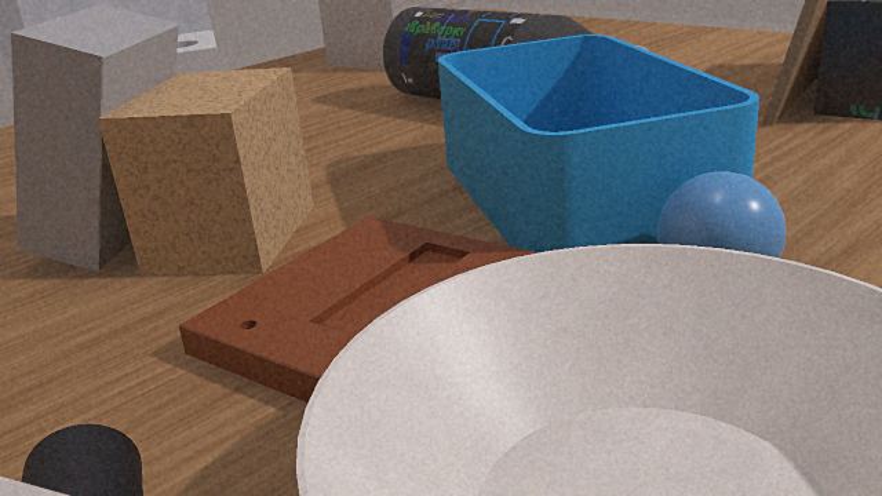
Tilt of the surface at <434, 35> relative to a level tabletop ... 51°
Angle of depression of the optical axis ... 25°
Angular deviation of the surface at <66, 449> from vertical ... 90°
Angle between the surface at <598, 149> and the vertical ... 0°
